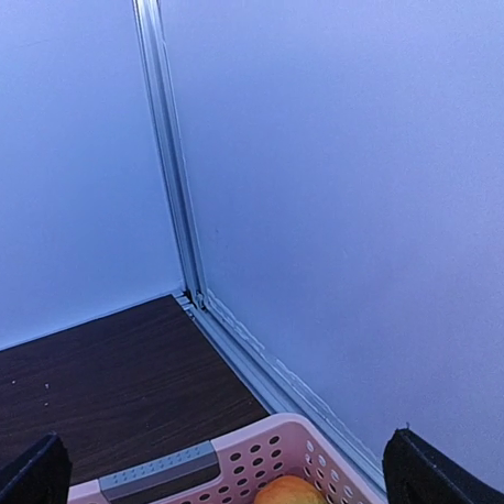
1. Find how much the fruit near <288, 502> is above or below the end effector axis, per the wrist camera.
5.1 inches down
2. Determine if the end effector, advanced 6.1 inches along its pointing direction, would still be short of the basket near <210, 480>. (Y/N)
N
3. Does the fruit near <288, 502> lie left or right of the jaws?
right
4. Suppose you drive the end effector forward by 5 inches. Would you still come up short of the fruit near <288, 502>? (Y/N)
N
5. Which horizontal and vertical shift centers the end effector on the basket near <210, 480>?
0.4 inches left / 5.7 inches down
